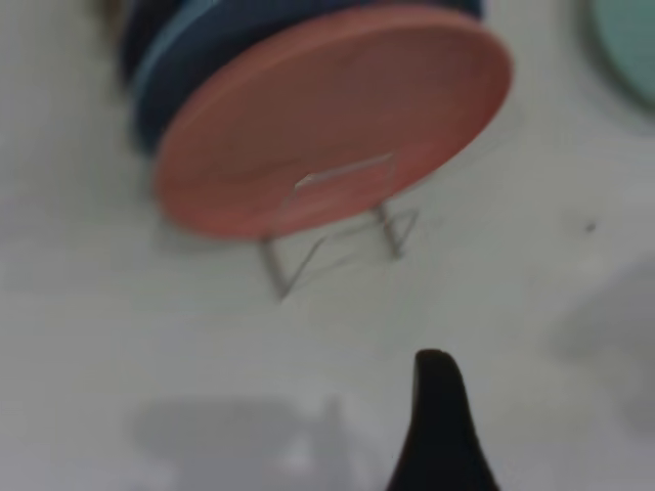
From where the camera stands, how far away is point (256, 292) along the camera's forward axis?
0.430m

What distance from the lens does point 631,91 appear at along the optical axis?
472mm

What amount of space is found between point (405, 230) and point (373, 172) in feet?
0.195

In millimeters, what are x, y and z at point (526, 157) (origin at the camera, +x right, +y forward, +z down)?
(142, 465, -71)

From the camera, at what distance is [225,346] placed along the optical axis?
418 mm

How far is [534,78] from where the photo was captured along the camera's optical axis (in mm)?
474

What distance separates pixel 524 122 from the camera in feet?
1.538

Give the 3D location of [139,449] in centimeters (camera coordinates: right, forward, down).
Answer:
(-12.2, 39.6, 12.3)

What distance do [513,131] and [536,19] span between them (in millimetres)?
90

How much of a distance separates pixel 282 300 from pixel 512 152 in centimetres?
20.1

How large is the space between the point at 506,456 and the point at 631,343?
0.406 ft

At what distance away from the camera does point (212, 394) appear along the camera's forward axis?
0.410m

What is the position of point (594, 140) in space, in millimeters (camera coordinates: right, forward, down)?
(192, 469, -84)

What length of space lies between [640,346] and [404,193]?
7.87 inches

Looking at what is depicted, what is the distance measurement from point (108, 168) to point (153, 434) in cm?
18.2

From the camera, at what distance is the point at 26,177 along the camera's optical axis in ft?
1.400

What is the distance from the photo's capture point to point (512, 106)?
18.52 inches

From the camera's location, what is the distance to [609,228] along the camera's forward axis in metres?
0.461
